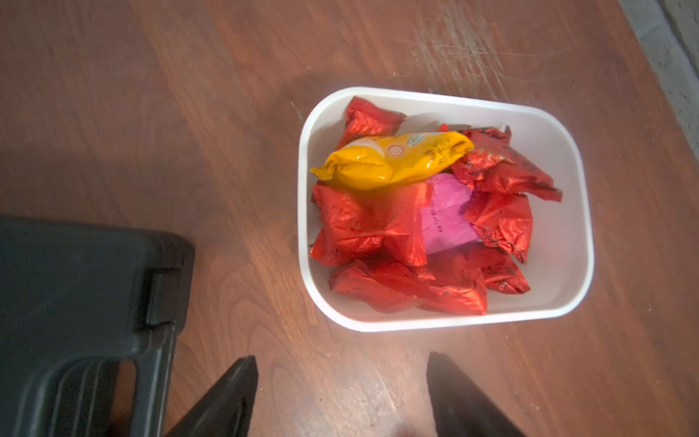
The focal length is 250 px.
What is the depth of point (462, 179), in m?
0.201
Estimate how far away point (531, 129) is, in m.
0.225
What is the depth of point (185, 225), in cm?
21.4
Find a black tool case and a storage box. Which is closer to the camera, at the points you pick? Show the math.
Black tool case: at (75, 302), depth ~ 13.7 cm
Storage box: at (454, 323), depth ~ 17.7 cm
Depths: 13.7 < 17.7
Closer to the camera: black tool case
